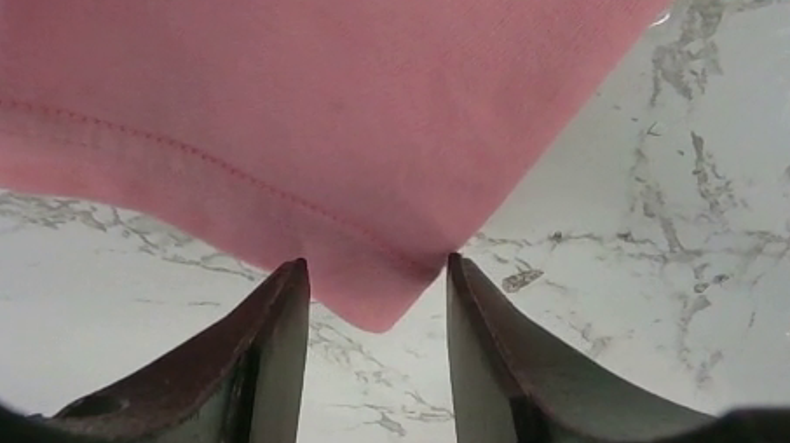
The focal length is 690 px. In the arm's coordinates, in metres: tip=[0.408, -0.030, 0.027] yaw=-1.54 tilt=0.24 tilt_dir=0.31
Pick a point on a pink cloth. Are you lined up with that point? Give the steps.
Pink cloth: pixel (290, 9)
Where the gripper would land: (378, 244)
Offset right in the picture ~ -0.015 m
Offset up in the picture ~ 0.056 m
Picture right, in the arm's axes = (cos(yaw), sin(yaw)) = (cos(-1.54), sin(-1.54)) = (0.031, -1.000)
Picture up, in the arm's axes = (-sin(yaw), cos(yaw)) = (1.000, 0.031)
Move = offset right * picture right + offset up * picture up = -0.015 * (0.031, -1.000) + 0.056 * (1.000, 0.031) = (0.056, 0.017) m
Goal = tip + move = (0.408, -0.030) + (0.056, 0.017) = (0.464, -0.013) m
Length of the move = sqrt(0.056**2 + 0.017**2) = 0.059 m
Lined up (within 0.02 m)? 0.059 >= 0.02, so no
